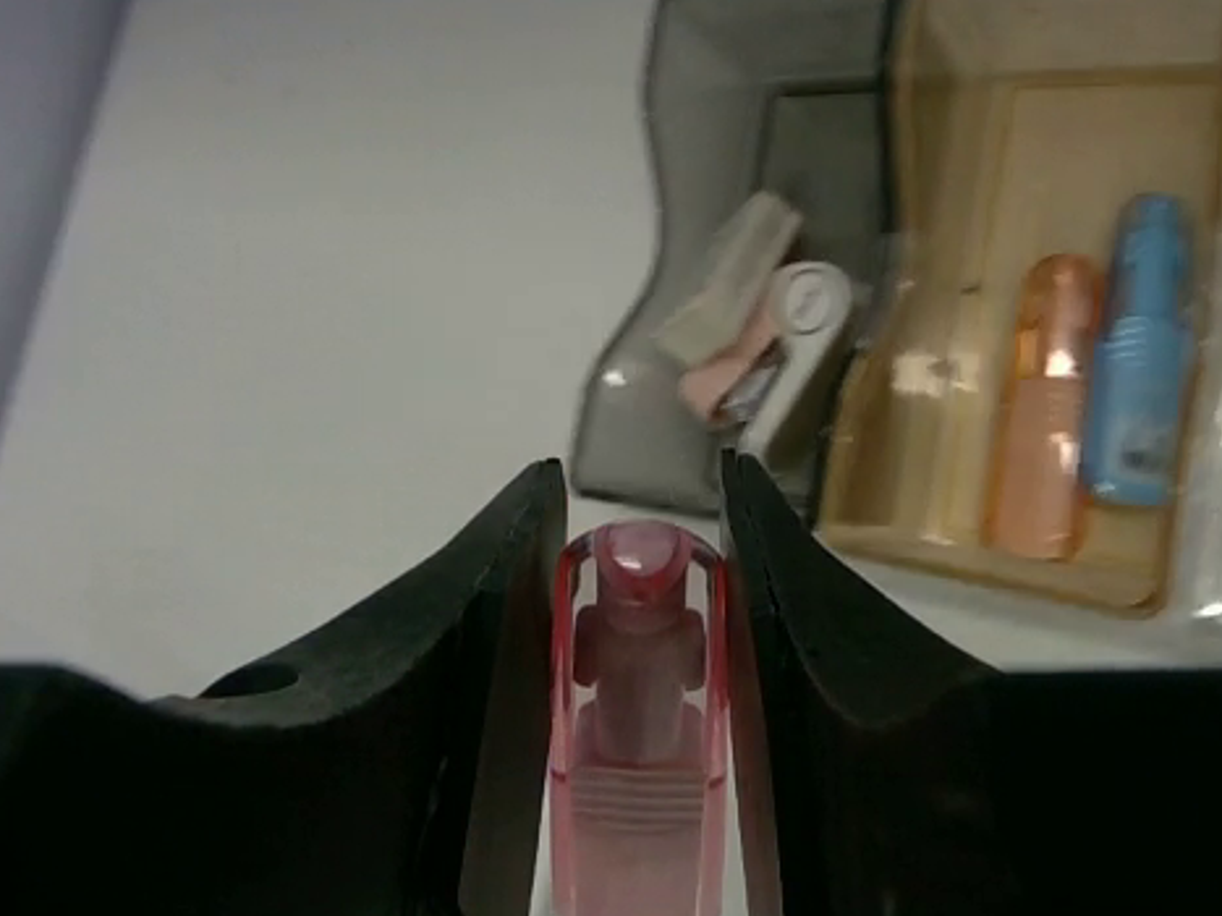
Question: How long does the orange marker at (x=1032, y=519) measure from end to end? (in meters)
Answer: 0.083

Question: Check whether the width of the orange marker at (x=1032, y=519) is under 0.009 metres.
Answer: Nope

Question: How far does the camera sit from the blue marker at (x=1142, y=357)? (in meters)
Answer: 0.269

